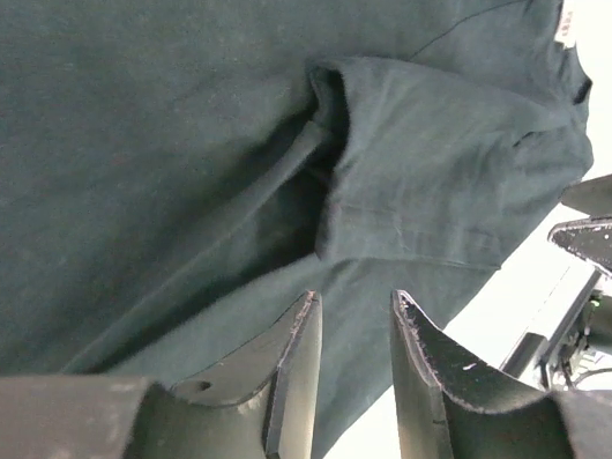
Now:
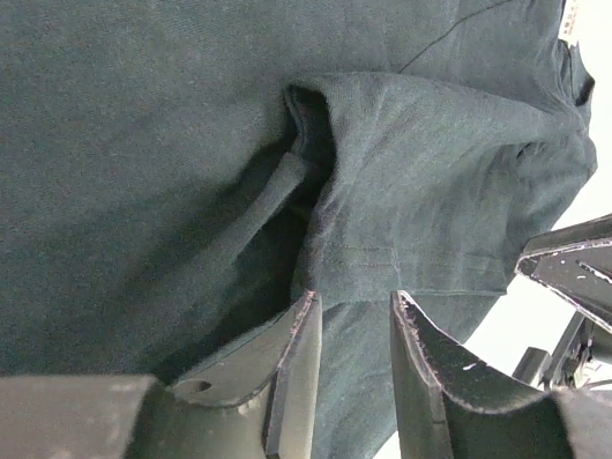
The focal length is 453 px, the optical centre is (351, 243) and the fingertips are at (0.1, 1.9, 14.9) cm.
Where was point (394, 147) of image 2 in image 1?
[399, 123]
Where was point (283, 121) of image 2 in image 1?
[307, 95]
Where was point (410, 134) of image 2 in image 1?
[414, 113]
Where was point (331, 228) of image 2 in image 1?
[342, 190]
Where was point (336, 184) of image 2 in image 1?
[348, 152]
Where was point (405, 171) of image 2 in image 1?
[410, 147]
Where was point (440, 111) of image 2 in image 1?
[441, 95]
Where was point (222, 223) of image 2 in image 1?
[252, 177]
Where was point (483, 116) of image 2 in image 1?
[481, 104]
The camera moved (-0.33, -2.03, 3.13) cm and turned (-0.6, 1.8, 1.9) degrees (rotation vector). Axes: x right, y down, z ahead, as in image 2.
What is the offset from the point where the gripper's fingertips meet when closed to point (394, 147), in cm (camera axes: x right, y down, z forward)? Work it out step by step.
Same point in image 1: (399, 123)
Lens distortion: small
With the camera's turn undone = (399, 123) rotated by (0.6, -1.8, -1.9) degrees = (381, 117)
Disparity in y = 117 - 147 = -30 px
Pixels from centre = 117 - 243 = -126 px
Depth = (focal length × move down - pixels from centre × move ahead) / disparity = (453 × (-2.03) - (-126) × 3.13) / (-30) = (-919.59 - (-394.38)) / (-30) = -525.21 / (-30) = 17.5 cm
Right of the camera = (x - centre x) × depth / focal length = (394 - 351) × 17.5 / 453 = 1.7 cm
Down from the camera = (y - centre y) × depth / focal length = (147 - 243) × 17.5 / 453 = -3.7 cm
Offset = (right, down, depth) - fingertips = (1.7, -3.7, 17.5) - (0.1, 1.9, 14.9) = (1.6, -5.6, 2.6) cm
Between the fingers? no
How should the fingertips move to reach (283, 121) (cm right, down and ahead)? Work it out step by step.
Same point in image 1: (307, 95)
Lens distortion: small
With the camera's turn undone = (307, 95) rotated by (0.6, -1.8, -1.9) degrees = (287, 91)
Disparity in y = 91 - 121 = -30 px
Pixels from centre = 91 - 243 = -152 px
Depth = (focal length × move down - pixels from centre × move ahead) / disparity = (453 × (-2.03) - (-152) × 3.13) / (-30) = (-919.59 - (-475.76)) / (-30) = -443.83 / (-30) = 14.8 cm
Right of the camera = (x - centre x) × depth / focal length = (283 - 351) × 14.8 / 453 = -2.2 cm
Down from the camera = (y - centre y) × depth / focal length = (121 - 243) × 14.8 / 453 = -4.0 cm
Offset = (right, down, depth) - fingertips = (-2.2, -4.0, 14.8) - (0.1, 1.9, 14.9) = (-2.3, -5.9, -0.1) cm
Between the fingers? no
